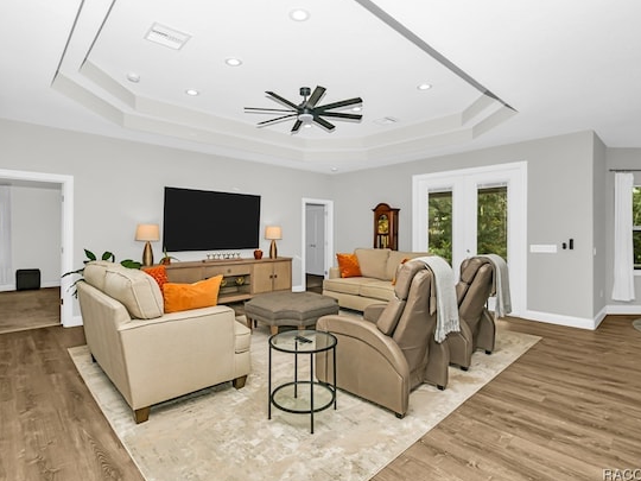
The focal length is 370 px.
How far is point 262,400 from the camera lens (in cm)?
282

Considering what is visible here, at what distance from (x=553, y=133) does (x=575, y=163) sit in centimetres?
50

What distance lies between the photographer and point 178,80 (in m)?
4.11

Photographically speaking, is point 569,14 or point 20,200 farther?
point 20,200

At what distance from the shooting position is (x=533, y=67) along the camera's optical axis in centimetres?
317

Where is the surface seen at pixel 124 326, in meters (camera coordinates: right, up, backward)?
(-1.29, -0.56, -2.39)

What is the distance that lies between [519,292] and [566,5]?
4.31m

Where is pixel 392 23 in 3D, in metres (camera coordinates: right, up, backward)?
(0.57, 1.74, -2.95)

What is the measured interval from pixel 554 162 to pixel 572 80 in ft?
7.15

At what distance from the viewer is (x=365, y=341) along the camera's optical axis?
8.86ft

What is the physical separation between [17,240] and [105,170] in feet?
15.6

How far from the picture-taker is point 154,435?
7.67 ft

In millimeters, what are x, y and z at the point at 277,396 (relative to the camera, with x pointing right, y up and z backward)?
(-345, -1223, -2914)

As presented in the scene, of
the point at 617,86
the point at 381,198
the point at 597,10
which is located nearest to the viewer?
the point at 597,10

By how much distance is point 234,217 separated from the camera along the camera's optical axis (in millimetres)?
6686

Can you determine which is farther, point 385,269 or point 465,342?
point 385,269

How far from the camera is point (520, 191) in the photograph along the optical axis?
5681 millimetres

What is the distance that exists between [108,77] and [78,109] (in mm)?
498

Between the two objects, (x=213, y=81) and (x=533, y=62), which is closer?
(x=533, y=62)

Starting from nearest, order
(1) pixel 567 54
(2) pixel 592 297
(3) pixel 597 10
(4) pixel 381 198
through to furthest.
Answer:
(3) pixel 597 10 < (1) pixel 567 54 < (2) pixel 592 297 < (4) pixel 381 198

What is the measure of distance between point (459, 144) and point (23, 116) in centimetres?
586

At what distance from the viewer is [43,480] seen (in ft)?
6.27

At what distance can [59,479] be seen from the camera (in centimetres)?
192
